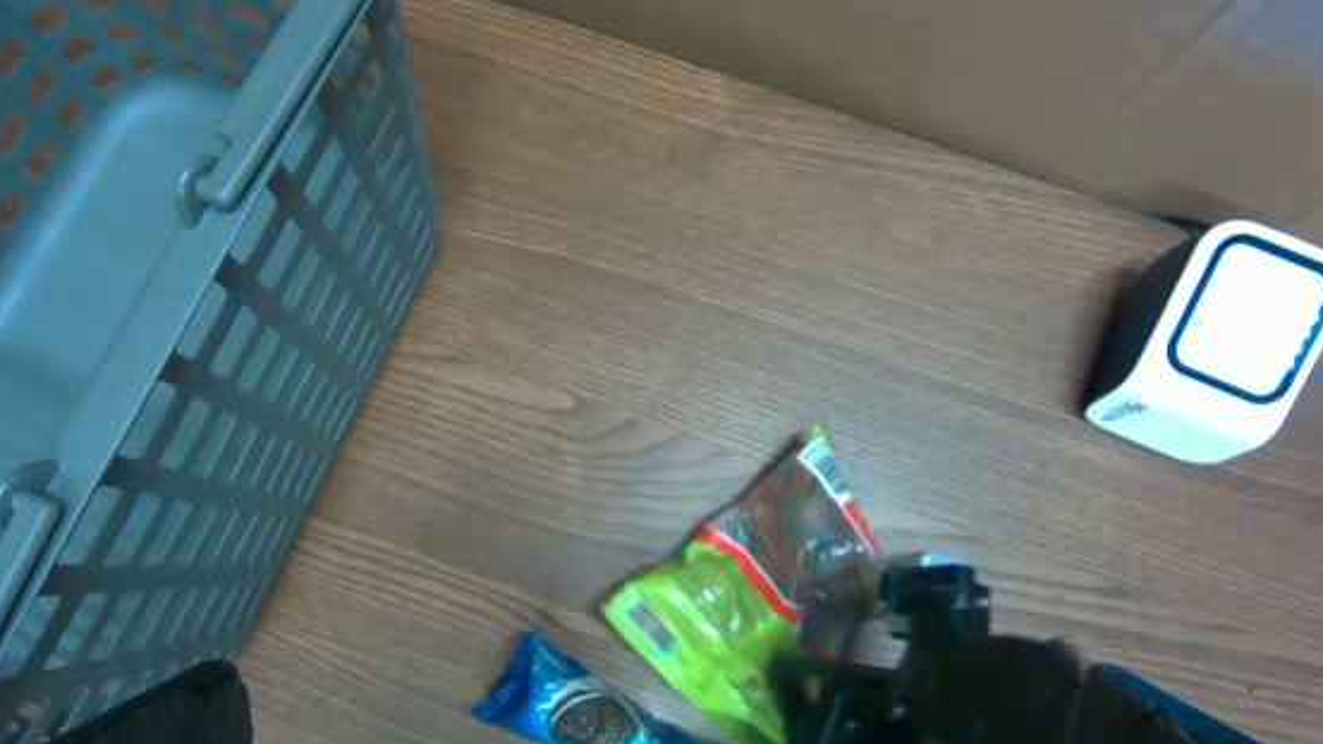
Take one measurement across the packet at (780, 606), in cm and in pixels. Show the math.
Physical size ≈ 14.3 cm
Endpoints: (677, 690), (871, 534)
Size in the image = √((871 - 677)² + (690 - 534)²) = 249 px
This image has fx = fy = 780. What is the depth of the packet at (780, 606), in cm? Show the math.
Distance from the camera = focal length · physical size / size in the image = 780 · 14.3 / 249 = 44.8 cm
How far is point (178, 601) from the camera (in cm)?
31.6
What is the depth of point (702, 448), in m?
0.487
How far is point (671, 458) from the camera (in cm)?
48.5
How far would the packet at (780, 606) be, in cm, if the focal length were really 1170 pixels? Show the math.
Distance from the camera = focal length · physical size / size in the image = 1170 · 14.3 / 249 = 67.2 cm
